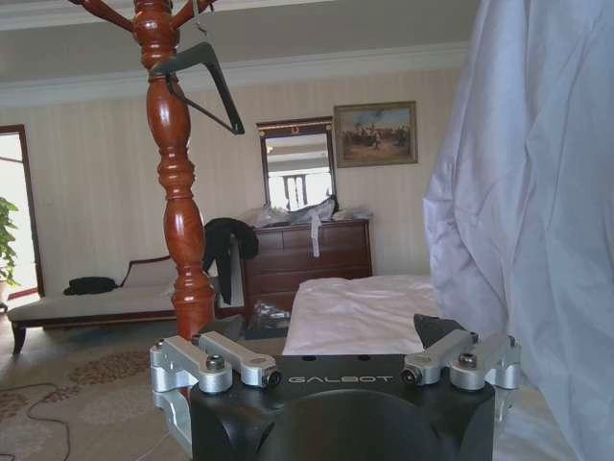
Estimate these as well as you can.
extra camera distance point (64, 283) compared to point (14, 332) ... 0.7 m
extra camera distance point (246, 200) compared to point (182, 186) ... 3.1 m
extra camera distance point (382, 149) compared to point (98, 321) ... 0.6 m
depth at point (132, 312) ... 3.1 m
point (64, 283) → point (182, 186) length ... 3.9 m
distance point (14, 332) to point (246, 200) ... 2.3 m
